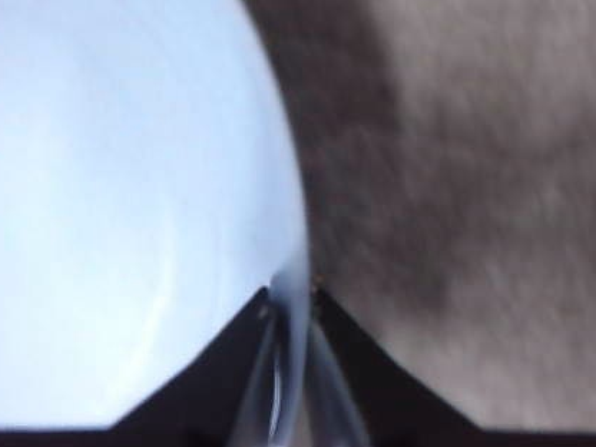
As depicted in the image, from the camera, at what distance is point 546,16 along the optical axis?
0.382 feet

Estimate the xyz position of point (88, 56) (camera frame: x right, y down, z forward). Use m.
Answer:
(-0.049, -0.039, 0.149)

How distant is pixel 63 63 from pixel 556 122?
0.11 meters

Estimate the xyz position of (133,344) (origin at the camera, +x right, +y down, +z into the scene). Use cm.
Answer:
(-4.0, 3.0, 16.0)

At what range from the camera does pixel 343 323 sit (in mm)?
113

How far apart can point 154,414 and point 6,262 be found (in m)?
0.10

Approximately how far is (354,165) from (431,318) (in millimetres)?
35

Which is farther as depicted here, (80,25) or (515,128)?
(80,25)

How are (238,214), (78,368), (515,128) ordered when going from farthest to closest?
(78,368)
(238,214)
(515,128)

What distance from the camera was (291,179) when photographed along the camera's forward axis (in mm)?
139

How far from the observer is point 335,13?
0.13 m

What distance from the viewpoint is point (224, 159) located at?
142 millimetres

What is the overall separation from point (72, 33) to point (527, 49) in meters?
0.10

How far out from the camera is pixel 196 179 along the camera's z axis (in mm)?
146

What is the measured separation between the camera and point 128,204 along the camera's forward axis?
15.4 cm

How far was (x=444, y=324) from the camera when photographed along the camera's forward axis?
133 mm

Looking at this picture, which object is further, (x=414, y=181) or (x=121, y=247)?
(x=121, y=247)

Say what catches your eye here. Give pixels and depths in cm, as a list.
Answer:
- blue plate (37, 166): 16.1 cm
